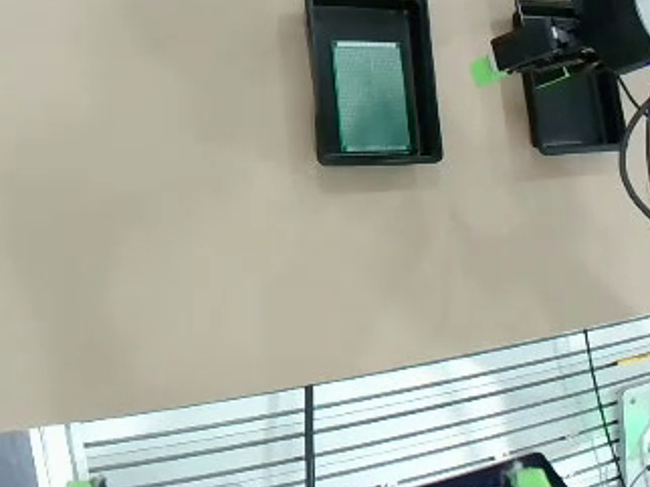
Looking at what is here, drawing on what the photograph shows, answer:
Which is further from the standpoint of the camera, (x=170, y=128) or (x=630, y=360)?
(x=630, y=360)

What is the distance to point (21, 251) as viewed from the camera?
637 mm

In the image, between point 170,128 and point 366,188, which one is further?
point 366,188

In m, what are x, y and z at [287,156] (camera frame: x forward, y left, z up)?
(0.728, 0.037, 0.088)

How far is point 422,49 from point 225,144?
9.36 inches

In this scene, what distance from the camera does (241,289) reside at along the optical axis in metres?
0.706

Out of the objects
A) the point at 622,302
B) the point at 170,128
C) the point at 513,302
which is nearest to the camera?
the point at 170,128

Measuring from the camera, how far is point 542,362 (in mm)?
974

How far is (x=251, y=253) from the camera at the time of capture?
0.711 metres

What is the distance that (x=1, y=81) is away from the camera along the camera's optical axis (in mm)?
636

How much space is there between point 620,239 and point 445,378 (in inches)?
11.36

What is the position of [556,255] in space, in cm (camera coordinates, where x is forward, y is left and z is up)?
(83.3, -27.4, -1.3)

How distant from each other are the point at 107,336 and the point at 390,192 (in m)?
0.324

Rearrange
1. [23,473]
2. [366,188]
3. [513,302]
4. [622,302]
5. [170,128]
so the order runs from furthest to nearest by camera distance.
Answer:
[23,473], [622,302], [513,302], [366,188], [170,128]

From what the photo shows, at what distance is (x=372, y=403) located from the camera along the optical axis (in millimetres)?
891

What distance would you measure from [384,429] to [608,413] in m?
0.372

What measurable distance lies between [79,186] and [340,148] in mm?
265

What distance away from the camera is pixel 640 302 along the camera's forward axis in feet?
2.876

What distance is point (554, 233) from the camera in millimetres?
834

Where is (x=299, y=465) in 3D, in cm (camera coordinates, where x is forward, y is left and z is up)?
(85.3, 3.0, -26.9)

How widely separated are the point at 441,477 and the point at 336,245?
0.384 meters

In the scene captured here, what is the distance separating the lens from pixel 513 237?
0.813m

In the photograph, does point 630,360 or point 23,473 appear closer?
point 630,360
